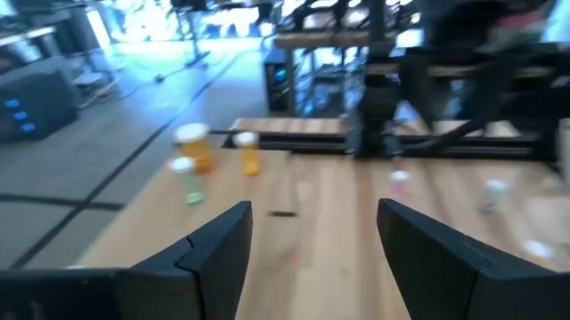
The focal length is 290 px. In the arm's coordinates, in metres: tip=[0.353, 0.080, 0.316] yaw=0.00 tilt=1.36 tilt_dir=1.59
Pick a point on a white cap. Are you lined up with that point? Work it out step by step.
White cap: at (191, 132)
Spot straight below the gripper: below the picture
Error right in the picture ≈ -0.158 m
Error up in the picture ≈ 0.287 m
Picture right, in the arm's axes = (cos(yaw), sin(yaw)) = (cos(0.00), sin(0.00)) = (1.000, 0.000)
Picture up, in the arm's axes = (-sin(yaw), cos(yaw)) = (0.000, 1.000)
Move = error right · picture right + error up · picture up = -0.158 · (1.000, 0.000) + 0.287 · (0.000, 1.000) = (-0.158, 0.287) m
New position = tip + move = (0.353, 0.080) + (-0.158, 0.287) = (0.195, 0.367) m
Distance to move = √((-0.158)² + 0.287²) = 0.328 m
Lined up (within 0.02 m)? 0.328 ≥ 0.02, so no
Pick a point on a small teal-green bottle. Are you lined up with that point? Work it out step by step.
Small teal-green bottle: at (183, 164)
Spot straight below the gripper: below the picture
Error right in the picture ≈ -0.150 m
Error up in the picture ≈ 0.216 m
Picture right, in the arm's axes = (cos(yaw), sin(yaw)) = (cos(0.00), sin(0.00)) = (1.000, 0.000)
Picture up, in the arm's axes = (-sin(yaw), cos(yaw)) = (0.000, 1.000)
Move = error right · picture right + error up · picture up = -0.150 · (1.000, 0.000) + 0.216 · (0.000, 1.000) = (-0.150, 0.216) m
New position = tip + move = (0.353, 0.080) + (-0.150, 0.216) = (0.203, 0.296) m
Distance to move = √((-0.150)² + 0.216²) = 0.263 m
Lined up (within 0.02 m)? 0.263 ≥ 0.02, so no
